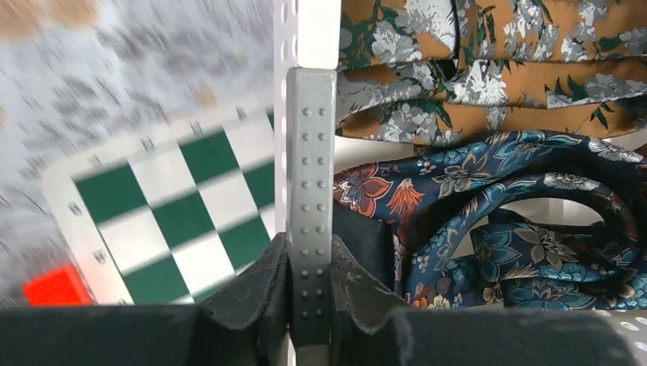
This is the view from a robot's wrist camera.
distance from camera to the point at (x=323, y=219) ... 10.4 cm
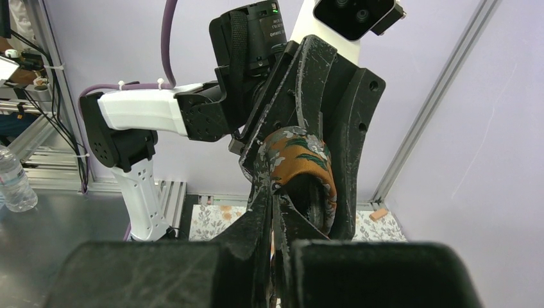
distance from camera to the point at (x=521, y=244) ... 58.3 cm
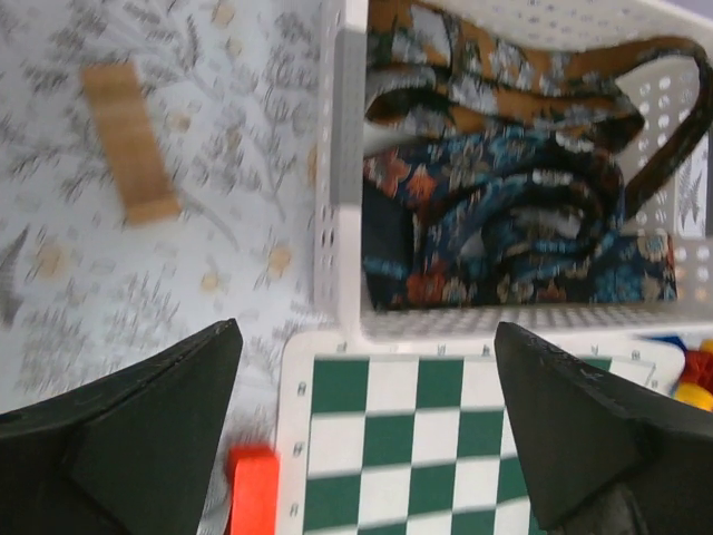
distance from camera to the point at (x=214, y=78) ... 27.1 cm
